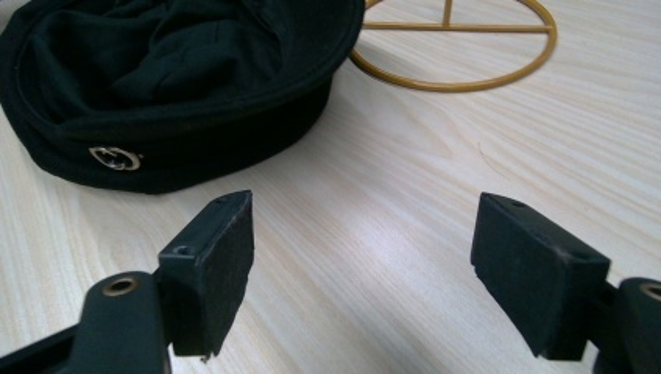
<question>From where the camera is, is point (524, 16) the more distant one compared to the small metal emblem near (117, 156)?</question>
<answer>Yes.</answer>
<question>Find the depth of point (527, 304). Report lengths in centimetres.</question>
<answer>Close to 7.5 centimetres.</answer>
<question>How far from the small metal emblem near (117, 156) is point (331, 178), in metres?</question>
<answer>Just about 0.116 metres.</answer>
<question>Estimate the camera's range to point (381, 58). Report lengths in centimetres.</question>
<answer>I'd estimate 25.6 centimetres.</answer>
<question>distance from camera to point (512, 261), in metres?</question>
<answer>Estimated at 0.081 metres.</answer>
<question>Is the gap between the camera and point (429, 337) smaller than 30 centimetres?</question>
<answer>Yes.</answer>
